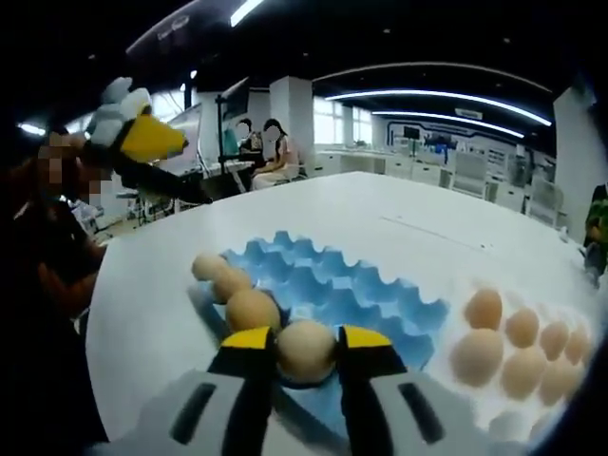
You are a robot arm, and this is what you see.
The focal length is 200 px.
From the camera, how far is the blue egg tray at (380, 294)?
0.18m.
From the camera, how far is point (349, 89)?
4.20m.
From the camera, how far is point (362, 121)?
5.56m.
